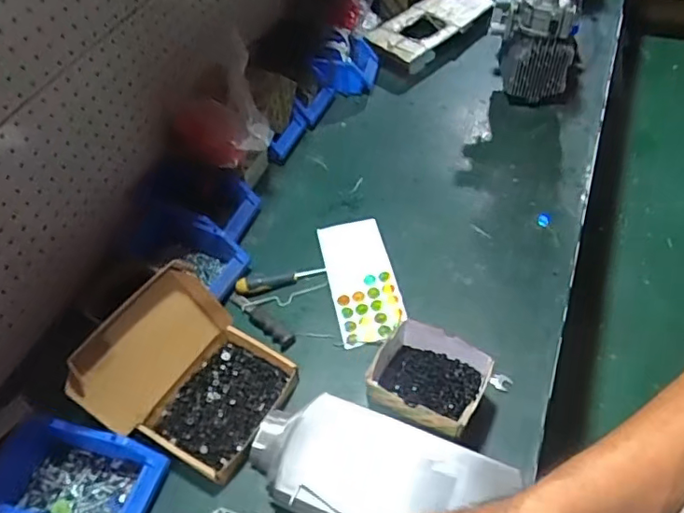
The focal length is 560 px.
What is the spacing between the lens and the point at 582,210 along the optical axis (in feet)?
3.324

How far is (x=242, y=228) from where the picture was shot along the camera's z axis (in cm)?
101.2

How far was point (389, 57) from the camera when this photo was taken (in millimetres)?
1303

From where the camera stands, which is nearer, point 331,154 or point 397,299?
point 397,299

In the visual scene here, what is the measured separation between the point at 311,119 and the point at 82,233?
48.9 centimetres

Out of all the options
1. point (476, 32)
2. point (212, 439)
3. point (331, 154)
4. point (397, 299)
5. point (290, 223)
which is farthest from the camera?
point (476, 32)

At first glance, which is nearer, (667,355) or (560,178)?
(560,178)

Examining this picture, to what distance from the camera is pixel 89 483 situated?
0.774 metres

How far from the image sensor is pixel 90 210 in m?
0.946

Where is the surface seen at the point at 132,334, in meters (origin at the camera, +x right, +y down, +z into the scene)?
(-0.276, 0.104, 0.788)

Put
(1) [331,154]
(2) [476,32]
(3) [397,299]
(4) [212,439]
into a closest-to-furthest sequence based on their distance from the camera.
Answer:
(4) [212,439] < (3) [397,299] < (1) [331,154] < (2) [476,32]

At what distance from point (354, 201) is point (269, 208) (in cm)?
15.7

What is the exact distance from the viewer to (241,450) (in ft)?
2.512

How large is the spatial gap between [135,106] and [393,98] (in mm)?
572

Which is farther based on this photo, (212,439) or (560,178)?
(560,178)

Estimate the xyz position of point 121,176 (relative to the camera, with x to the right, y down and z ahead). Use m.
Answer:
(-0.364, -0.134, 0.982)

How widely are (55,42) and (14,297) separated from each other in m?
0.361

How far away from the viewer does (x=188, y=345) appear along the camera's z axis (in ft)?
2.748

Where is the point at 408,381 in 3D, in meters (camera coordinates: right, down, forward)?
(0.097, 0.178, 0.801)

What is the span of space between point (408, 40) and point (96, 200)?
2.537ft

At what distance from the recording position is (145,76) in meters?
0.956

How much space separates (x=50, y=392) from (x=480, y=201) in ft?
2.449

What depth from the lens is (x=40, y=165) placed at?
83.3 cm
